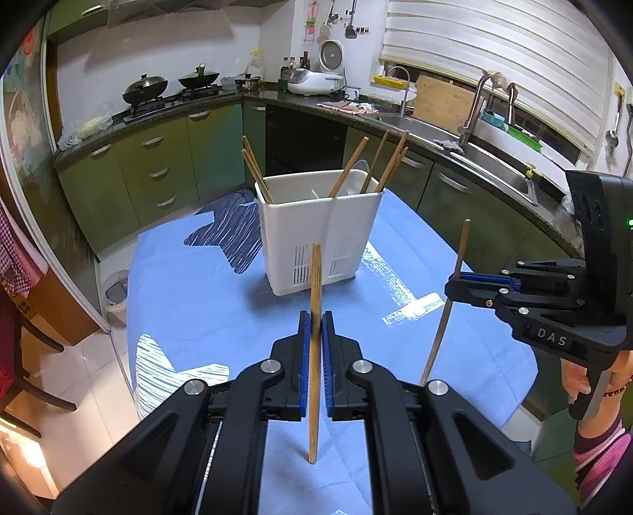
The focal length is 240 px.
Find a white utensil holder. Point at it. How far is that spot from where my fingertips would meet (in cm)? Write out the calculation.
Where the fingertips would meet: at (314, 323), depth ≈ 13.1 cm
White utensil holder: at (316, 233), depth ≈ 27.7 cm
Ahead = object depth - fingertip depth = 27.7 - 13.1 = 14.6 cm
Right of the fingertips ≈ 0.3 cm
Down from the fingertips ≈ -6.4 cm
Distance = √(ahead² + right² + down²) = √(14.6² + 0.3² + (-6.4)²) = 15.9 cm
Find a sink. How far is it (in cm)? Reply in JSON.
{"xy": [490, 158], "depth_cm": 84.8}
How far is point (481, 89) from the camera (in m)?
0.695
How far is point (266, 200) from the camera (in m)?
0.247
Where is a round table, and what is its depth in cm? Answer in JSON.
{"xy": [189, 317], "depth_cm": 30.5}
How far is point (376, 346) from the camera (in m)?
0.301
